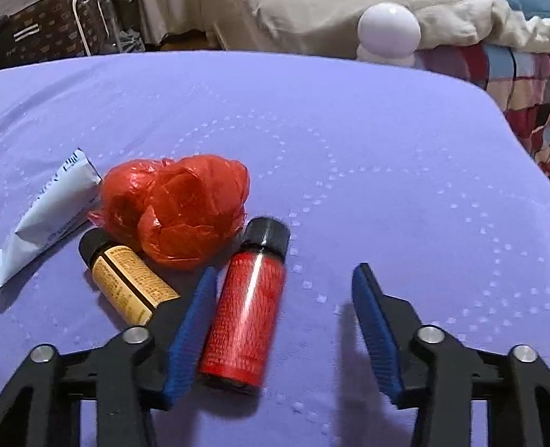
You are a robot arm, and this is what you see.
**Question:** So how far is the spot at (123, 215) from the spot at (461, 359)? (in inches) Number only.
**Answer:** 5.4

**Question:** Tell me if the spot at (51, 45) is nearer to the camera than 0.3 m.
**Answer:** No.

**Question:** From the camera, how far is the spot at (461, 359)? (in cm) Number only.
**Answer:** 6.6

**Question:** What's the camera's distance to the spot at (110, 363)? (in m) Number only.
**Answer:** 0.066

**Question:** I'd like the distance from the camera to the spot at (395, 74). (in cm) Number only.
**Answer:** 22.9

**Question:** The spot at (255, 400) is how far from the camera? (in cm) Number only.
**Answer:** 11.1

